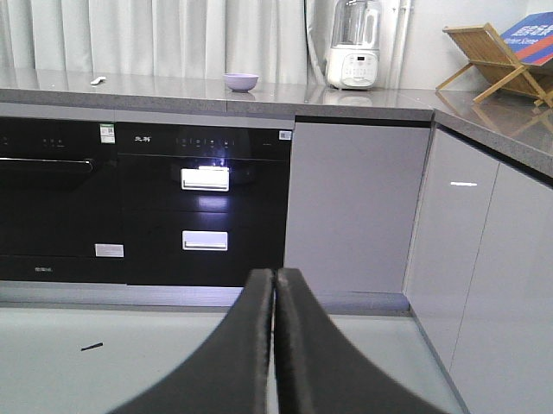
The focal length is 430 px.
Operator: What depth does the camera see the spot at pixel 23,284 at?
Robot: about 161.2 cm
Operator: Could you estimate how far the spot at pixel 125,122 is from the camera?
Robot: about 140.8 cm
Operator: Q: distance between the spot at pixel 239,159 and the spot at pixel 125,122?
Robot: about 39.0 cm
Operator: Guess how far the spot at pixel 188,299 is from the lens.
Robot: about 166.7 cm
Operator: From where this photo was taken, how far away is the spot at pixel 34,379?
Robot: about 130.5 cm
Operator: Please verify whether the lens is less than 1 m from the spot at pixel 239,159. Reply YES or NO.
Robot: NO
